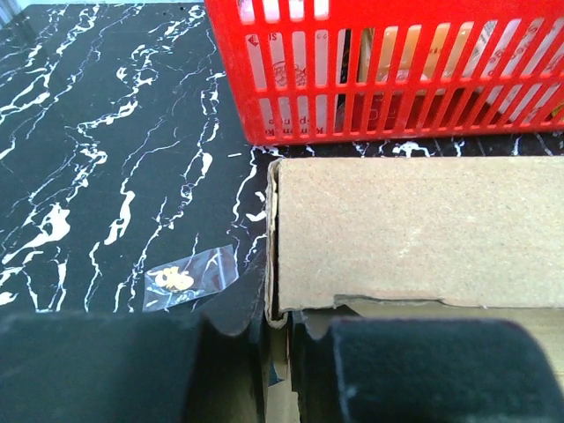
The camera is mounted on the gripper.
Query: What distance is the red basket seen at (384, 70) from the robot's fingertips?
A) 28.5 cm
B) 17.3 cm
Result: B)
